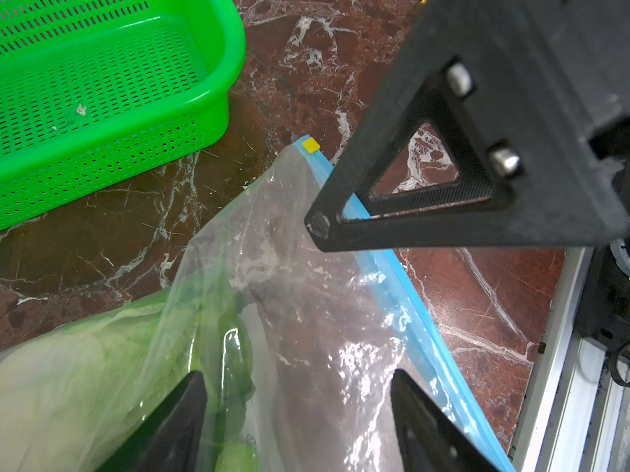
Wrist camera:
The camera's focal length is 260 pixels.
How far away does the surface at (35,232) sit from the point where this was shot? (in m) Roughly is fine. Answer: 0.25 m.
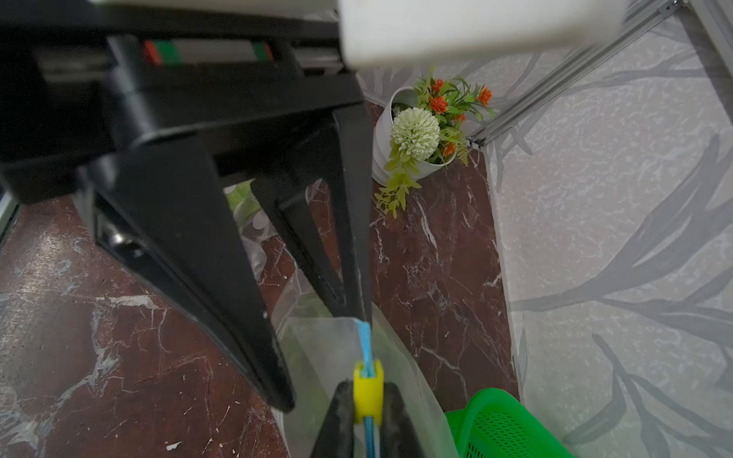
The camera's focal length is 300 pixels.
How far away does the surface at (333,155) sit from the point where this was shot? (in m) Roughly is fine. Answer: 0.10 m.
